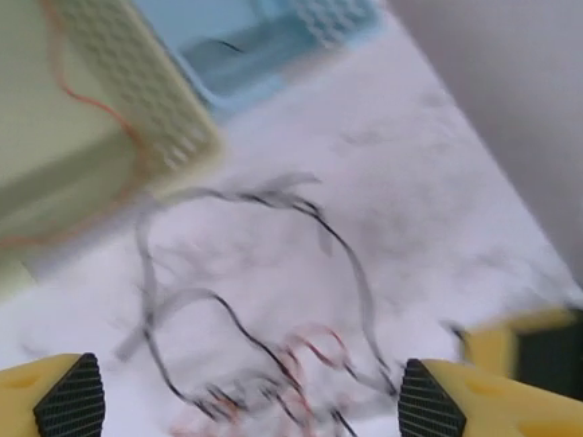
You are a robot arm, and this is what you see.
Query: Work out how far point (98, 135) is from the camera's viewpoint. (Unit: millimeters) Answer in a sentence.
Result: The z-distance from the camera to point (98, 135) is 376 millimeters.
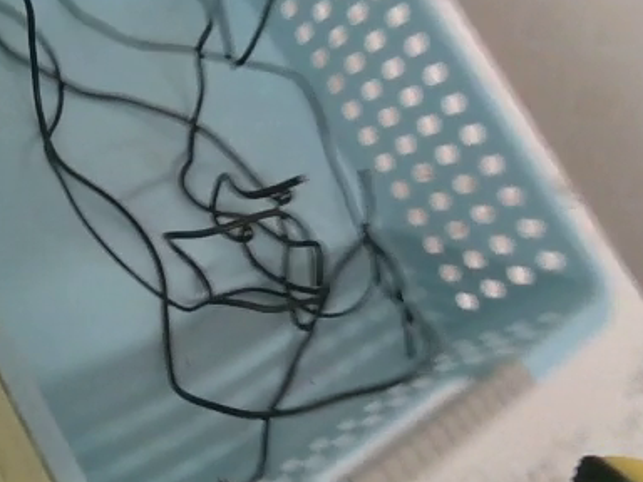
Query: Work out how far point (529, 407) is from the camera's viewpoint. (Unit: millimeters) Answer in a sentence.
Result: The z-distance from the camera to point (529, 407) is 329 millimeters.
